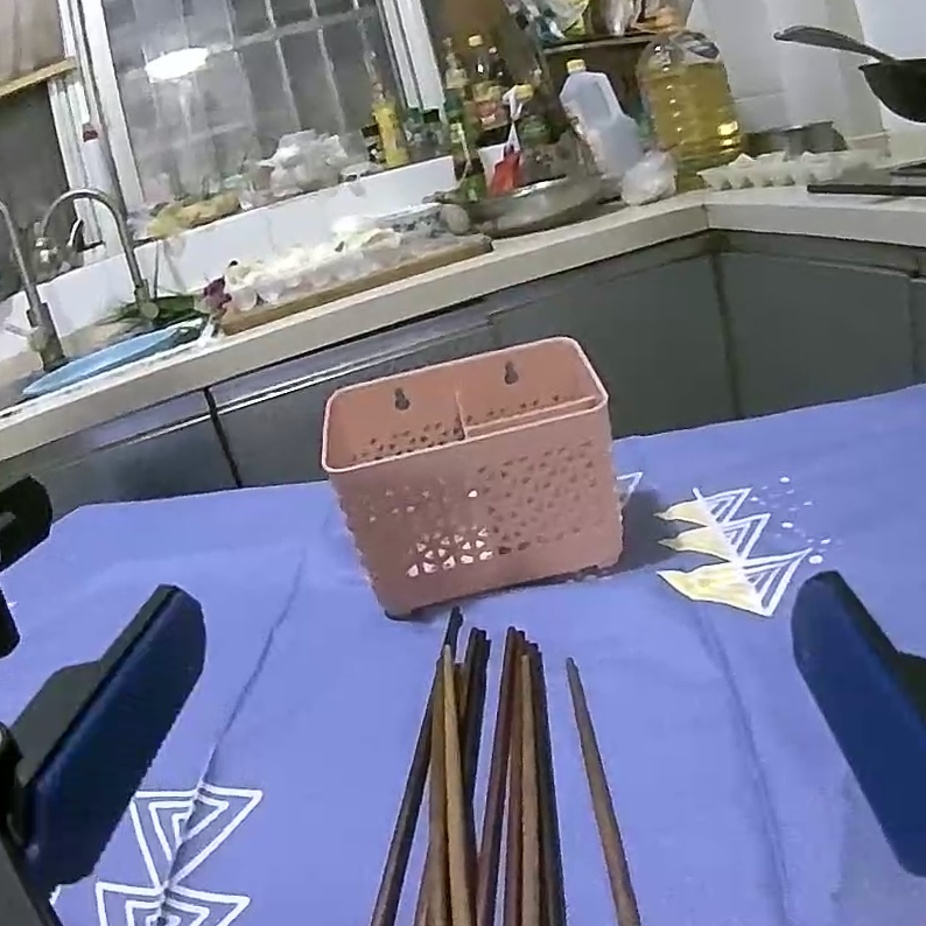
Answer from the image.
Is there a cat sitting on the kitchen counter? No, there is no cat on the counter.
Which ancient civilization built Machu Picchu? Machu Picchu was built by the Inca.
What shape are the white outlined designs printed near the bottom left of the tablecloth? Triangles
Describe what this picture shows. A pink perforated basket and a bunch of wooden chopsticks sit on a blue-purple patterned cloth between two gripper fingers, with a cluttered kitchen counter behind.
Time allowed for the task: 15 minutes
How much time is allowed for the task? The time allowed is 15 minutes.
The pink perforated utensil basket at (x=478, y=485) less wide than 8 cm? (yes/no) no
